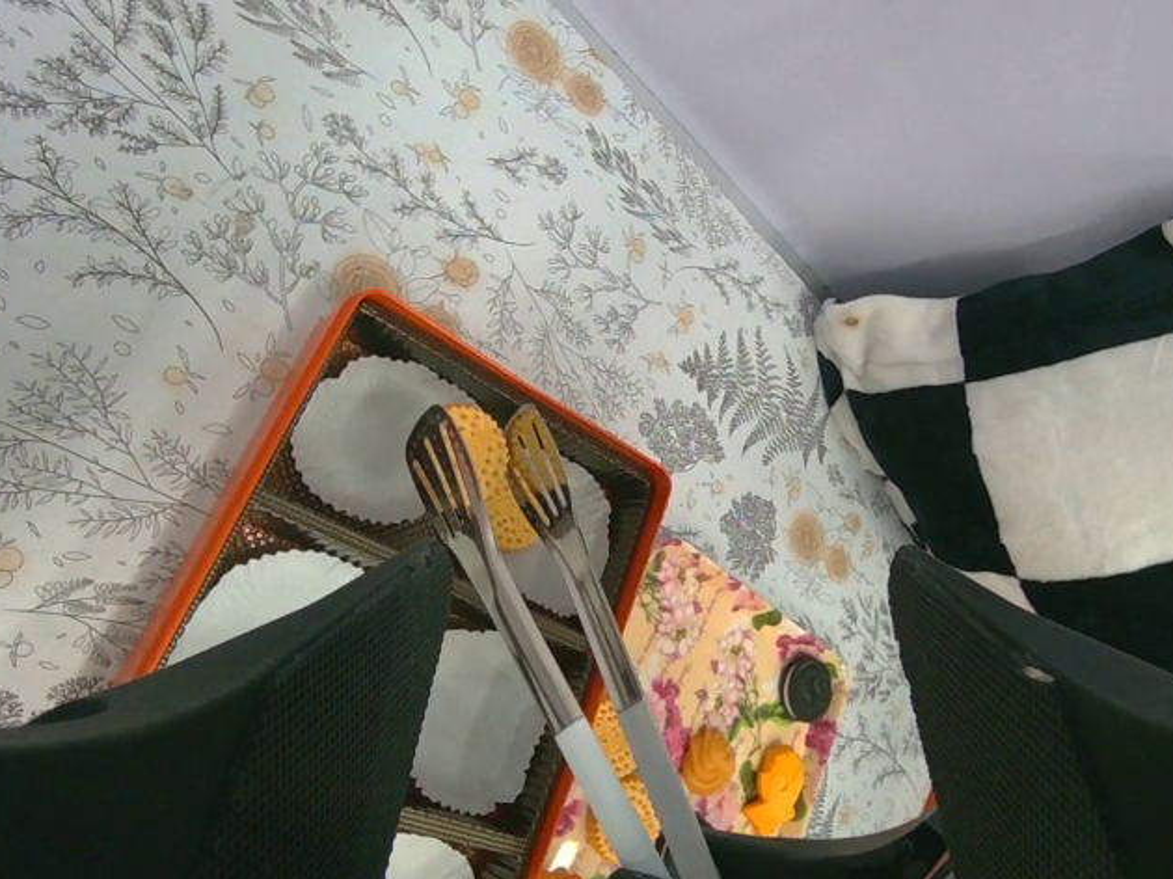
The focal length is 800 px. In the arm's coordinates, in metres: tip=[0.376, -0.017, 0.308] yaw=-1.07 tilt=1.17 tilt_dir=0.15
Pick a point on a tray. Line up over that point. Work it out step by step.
Tray: pixel (270, 516)
Going straight down, the gripper lands at: (283, 575)
Gap right in the picture ≈ -0.007 m
Gap up in the picture ≈ 0.027 m
Picture right, in the arm's axes = (cos(yaw), sin(yaw)) = (cos(-1.07), sin(-1.07)) = (0.480, -0.877)
Picture up, in the arm's axes = (-sin(yaw), cos(yaw)) = (0.877, 0.480)
Move = gap right × picture right + gap up × picture up = -0.007 × (0.480, -0.877) + 0.027 × (0.877, 0.480) = (0.020, 0.019) m
Goal = tip + move = (0.376, -0.017) + (0.020, 0.019) = (0.396, 0.002) m
Length of the move = √(0.020² + 0.019²) = 0.028 m
Already lined up (within 0.02 m)? 0.028 ≥ 0.02, so no
